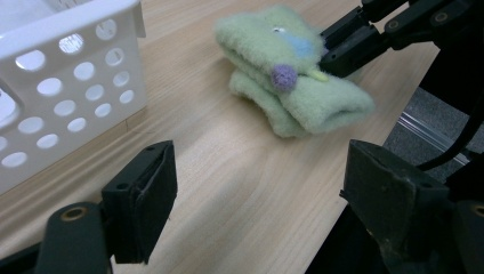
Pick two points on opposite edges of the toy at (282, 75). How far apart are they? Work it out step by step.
Physical span ~ 6.4 cm
Edges: (251, 100), (323, 43)
Span in the image = sqrt((323 - 251)**2 + (100 - 43)**2) = 92 px
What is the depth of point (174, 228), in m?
0.133
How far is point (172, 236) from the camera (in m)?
0.131
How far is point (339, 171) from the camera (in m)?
0.171
